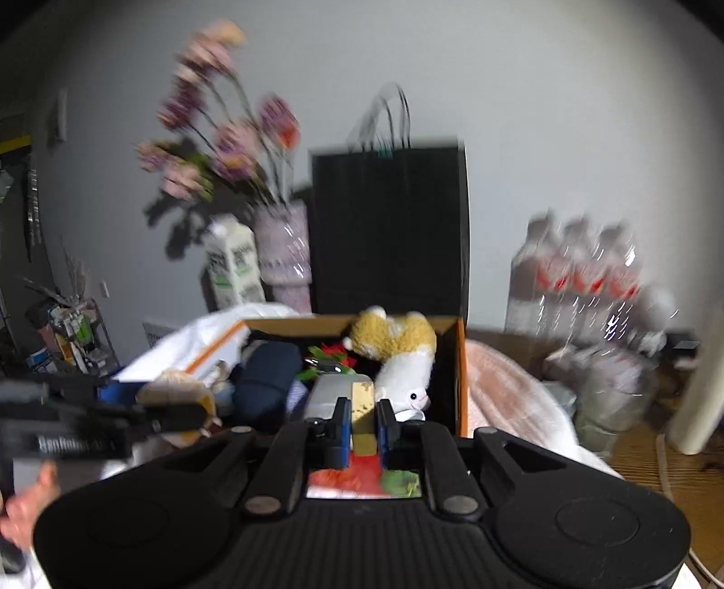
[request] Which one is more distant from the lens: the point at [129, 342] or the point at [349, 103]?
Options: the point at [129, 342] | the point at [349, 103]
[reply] the point at [129, 342]
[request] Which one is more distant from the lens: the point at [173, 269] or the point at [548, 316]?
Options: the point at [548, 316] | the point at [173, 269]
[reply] the point at [173, 269]
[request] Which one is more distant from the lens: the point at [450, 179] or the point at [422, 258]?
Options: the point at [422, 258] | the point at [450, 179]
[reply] the point at [422, 258]
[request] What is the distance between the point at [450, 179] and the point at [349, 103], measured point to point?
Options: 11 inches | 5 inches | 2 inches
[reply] 11 inches
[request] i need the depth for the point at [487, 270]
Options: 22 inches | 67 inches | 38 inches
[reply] 22 inches
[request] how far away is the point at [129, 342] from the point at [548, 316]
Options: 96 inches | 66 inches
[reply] 66 inches
